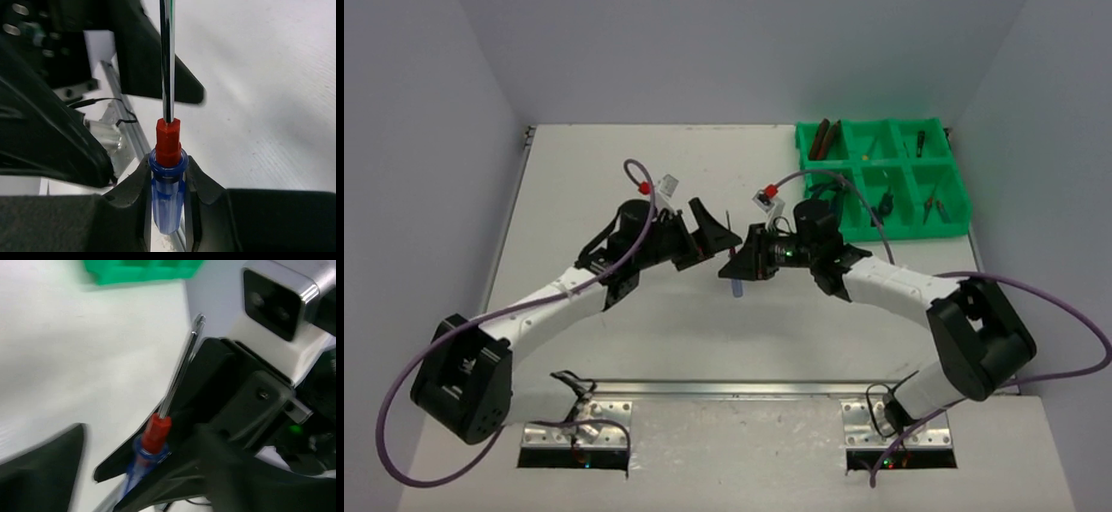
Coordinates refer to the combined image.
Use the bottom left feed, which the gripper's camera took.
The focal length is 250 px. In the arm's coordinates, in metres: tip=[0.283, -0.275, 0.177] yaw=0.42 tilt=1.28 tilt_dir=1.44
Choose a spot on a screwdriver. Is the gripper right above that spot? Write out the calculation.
Screwdriver: pixel (152, 439)
Where the gripper would land: (140, 428)
Gap right in the image ≈ 0.000 m
Gap up in the image ≈ -0.007 m
Image right, in the arm's axes = (cos(yaw), sin(yaw)) = (cos(0.42), sin(0.42)) = (0.913, 0.408)
Image up, in the arm's axes = (-sin(yaw), cos(yaw)) = (-0.408, 0.913)
Move = gap right × image right + gap up × image up = 0.000 × (0.913, 0.408) + (-0.007) × (-0.408, 0.913) = (0.003, -0.006) m
Target = tip + move = (0.283, -0.275) + (0.003, -0.006) = (0.286, -0.281) m
Distance to move = √(0.003² + (-0.006)²) = 0.007 m
Lined up (within 0.02 m)? 0.007 < 0.02, so yes
